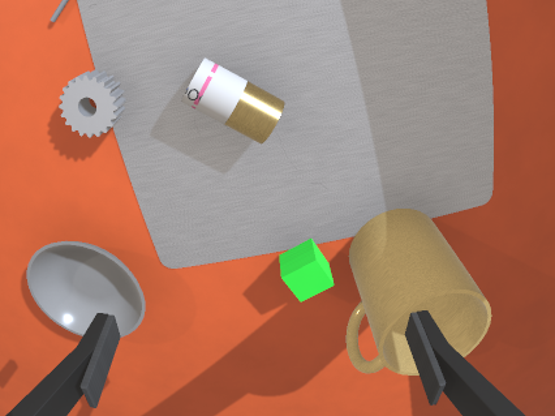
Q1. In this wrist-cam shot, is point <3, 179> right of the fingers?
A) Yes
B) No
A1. B

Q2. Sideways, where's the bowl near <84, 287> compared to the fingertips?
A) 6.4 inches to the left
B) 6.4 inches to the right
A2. A

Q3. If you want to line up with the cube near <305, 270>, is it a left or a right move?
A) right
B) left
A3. A

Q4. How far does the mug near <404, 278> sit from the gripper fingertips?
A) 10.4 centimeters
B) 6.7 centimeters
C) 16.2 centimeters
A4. C

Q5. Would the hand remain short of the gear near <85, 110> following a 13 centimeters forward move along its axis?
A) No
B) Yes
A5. B

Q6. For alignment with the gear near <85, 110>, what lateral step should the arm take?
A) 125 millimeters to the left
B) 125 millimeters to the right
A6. A

